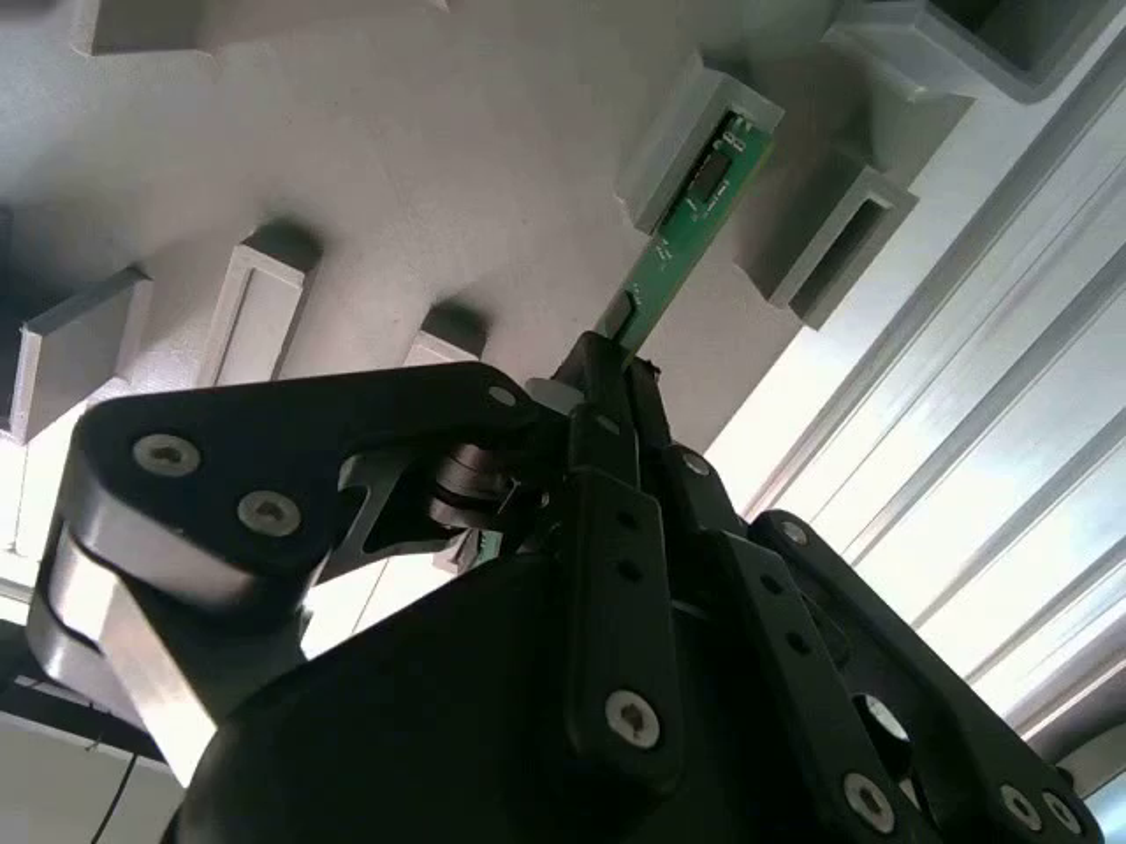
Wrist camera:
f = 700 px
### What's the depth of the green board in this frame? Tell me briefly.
The green board has a depth from the camera of 146 mm.

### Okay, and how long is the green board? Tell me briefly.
At full length, the green board measures close to 55 mm.

